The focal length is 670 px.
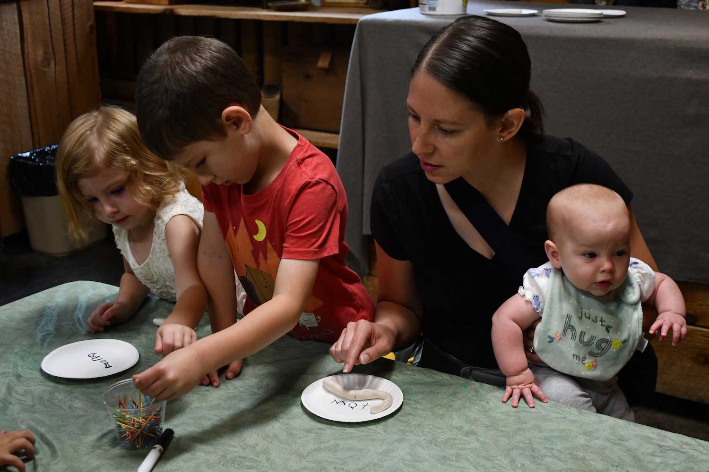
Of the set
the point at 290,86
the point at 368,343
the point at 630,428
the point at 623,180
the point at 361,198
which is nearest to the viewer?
the point at 630,428

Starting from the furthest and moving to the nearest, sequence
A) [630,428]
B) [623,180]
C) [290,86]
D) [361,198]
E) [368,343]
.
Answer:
1. [290,86]
2. [361,198]
3. [623,180]
4. [368,343]
5. [630,428]

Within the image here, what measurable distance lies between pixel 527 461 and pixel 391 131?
150 cm

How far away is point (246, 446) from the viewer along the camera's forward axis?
3.27 ft

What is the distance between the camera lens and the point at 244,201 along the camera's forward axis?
1.32 metres

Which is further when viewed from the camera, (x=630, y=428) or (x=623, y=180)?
(x=623, y=180)

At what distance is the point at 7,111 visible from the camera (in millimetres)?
3432

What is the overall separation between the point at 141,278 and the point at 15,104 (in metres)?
2.30

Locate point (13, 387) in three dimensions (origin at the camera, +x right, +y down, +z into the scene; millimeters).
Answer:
(-603, 268, 1186)

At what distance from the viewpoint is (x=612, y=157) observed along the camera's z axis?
1994 millimetres

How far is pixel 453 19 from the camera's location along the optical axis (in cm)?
220

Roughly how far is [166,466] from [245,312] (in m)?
0.67

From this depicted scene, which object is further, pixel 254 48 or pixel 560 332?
pixel 254 48

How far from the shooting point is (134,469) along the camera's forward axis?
94 cm

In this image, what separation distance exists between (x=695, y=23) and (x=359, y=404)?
5.79 ft

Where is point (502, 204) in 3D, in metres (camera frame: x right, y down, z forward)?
(0.30, -0.06, 1.34)

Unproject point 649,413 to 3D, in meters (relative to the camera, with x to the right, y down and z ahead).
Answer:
(0.99, 0.60, 2.25)

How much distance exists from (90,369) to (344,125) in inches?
52.1

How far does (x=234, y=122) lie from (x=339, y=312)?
48cm

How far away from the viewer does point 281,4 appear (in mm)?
3188

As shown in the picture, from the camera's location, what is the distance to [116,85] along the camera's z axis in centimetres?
419

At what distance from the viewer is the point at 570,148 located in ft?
4.41

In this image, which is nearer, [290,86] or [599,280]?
[599,280]
